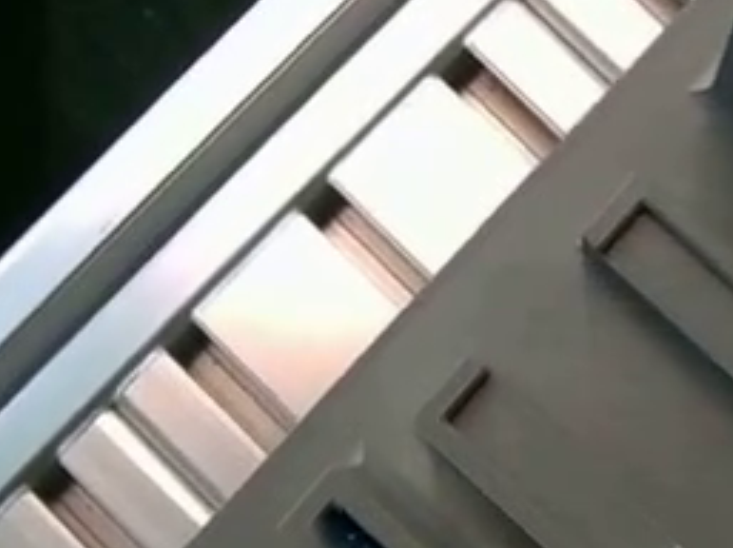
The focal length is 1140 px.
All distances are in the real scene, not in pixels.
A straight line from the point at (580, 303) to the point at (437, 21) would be 67 mm long.
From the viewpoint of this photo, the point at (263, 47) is 247 mm away.
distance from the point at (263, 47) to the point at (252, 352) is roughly 63 mm
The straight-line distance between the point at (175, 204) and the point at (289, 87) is 34 mm.
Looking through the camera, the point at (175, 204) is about 248 mm away.
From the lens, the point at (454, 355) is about 223 mm away.
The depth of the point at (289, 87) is 247 mm.
